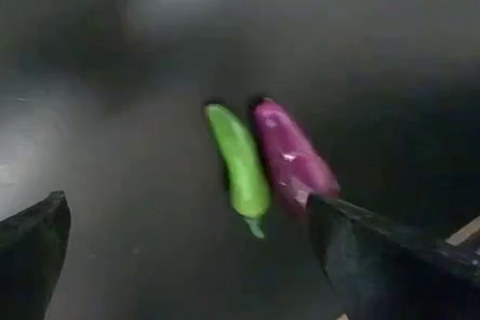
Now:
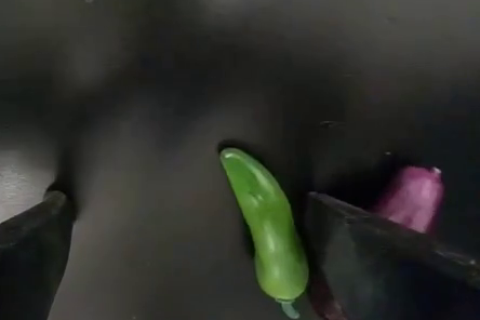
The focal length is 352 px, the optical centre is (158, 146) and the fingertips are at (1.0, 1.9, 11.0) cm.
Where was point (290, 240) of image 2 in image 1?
[255, 171]
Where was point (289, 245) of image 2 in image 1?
[254, 174]
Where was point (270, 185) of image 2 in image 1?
[241, 130]
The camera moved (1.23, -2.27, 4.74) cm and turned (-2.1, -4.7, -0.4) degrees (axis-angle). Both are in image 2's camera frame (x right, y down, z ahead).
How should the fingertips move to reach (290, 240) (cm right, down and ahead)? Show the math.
Match in image 1: (255, 171)
Lens distortion: small
Without the rotation = (255, 171) rotated by (2.1, 4.7, 0.4) degrees = (286, 159)
Parallax in y = 159 - 240 = -81 px
Pixels from centre = 159 - 146 = 13 px
Depth = (focal length * move down - pixels from centre * move ahead) / parallax = (352 * (-2.27) - 13 * 4.74) / (-81) = (-799.04 - 61.62) / (-81) = -860.66 / (-81) = 10.6 cm
Right of the camera = (x - centre x) * depth / focal length = (290 - 158) * 10.6 / 352 = 4.0 cm
Down from the camera = (y - centre y) * depth / focal length = (240 - 146) * 10.6 / 352 = 2.8 cm
From the fingertips = (right, down, depth) - fingertips = (4.0, 2.8, 10.6) - (1.0, 1.9, 11.0) = (3.0, 0.9, -0.4) cm
Between the fingers? maybe
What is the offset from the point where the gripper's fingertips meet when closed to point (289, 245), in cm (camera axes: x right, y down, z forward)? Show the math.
Match in image 1: (254, 174)
Lens distortion: small
Without the rotation = (254, 174) rotated by (2.1, 4.7, 0.4) degrees = (285, 162)
Parallax in y = 162 - 245 = -83 px
Pixels from centre = 162 - 146 = 16 px
Depth = (focal length * move down - pixels from centre * move ahead) / parallax = (352 * (-2.27) - 16 * 4.74) / (-83) = (-799.04 - 75.84) / (-83) = -874.88 / (-83) = 10.5 cm
Right of the camera = (x - centre x) * depth / focal length = (289 - 158) * 10.5 / 352 = 3.9 cm
Down from the camera = (y - centre y) * depth / focal length = (245 - 146) * 10.5 / 352 = 3.0 cm
From the fingertips = (right, down, depth) - fingertips = (3.9, 3.0, 10.5) - (1.0, 1.9, 11.0) = (2.9, 1.1, -0.5) cm
Between the fingers? maybe
